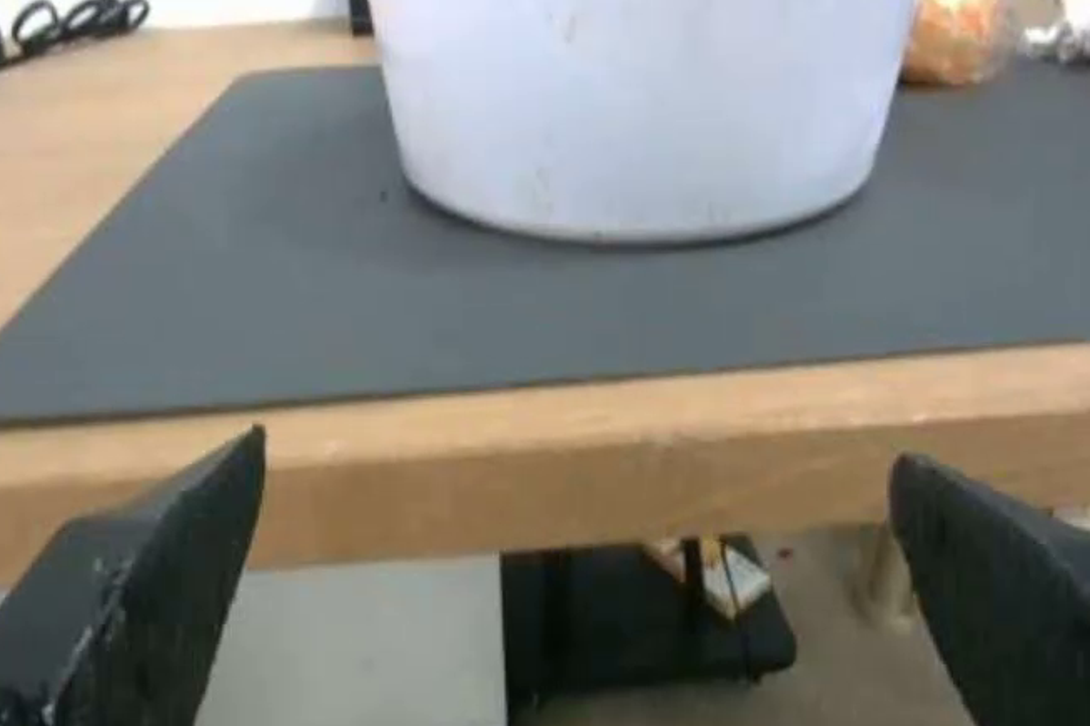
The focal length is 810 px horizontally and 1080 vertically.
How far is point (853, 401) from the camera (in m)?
0.192
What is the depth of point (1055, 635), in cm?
9.0
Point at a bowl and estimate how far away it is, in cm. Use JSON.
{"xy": [638, 50], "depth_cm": 23.2}
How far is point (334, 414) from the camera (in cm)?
19.7
